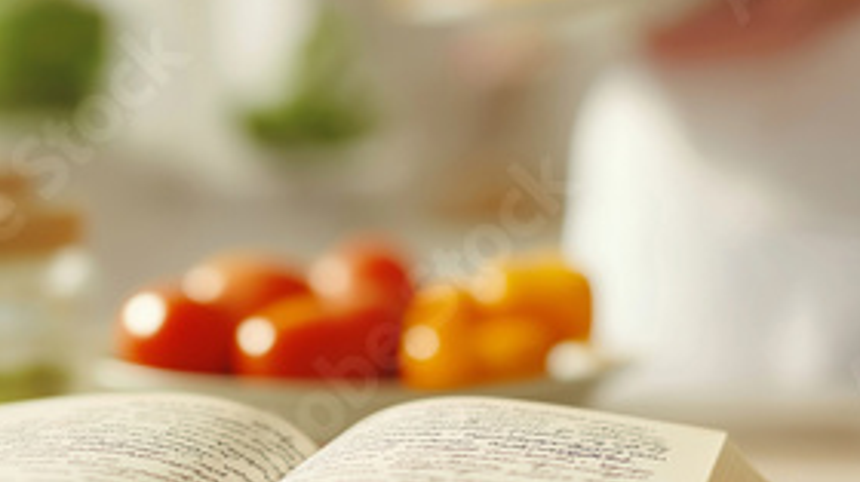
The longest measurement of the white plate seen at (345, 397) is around 0.7 feet.
